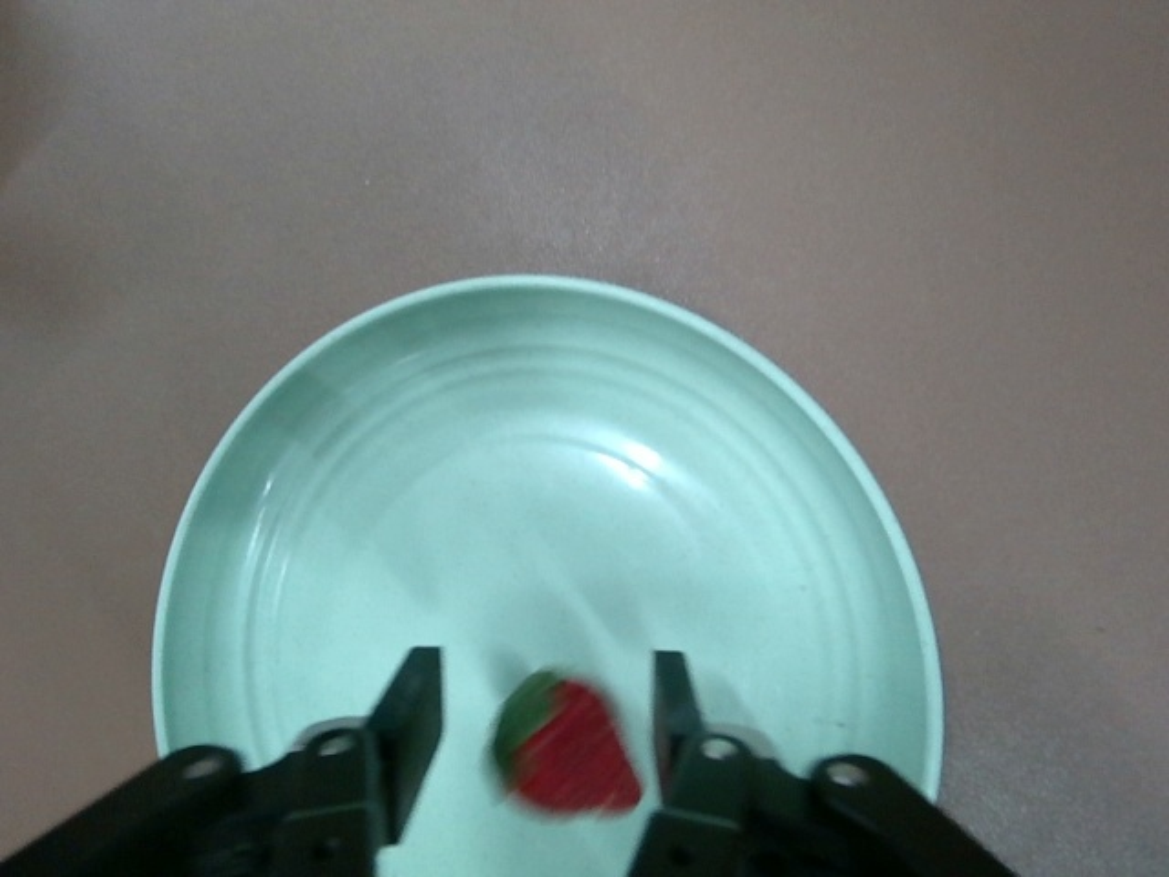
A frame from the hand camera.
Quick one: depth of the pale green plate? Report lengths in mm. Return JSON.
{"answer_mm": 195}
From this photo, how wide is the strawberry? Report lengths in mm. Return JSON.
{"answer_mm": 30}
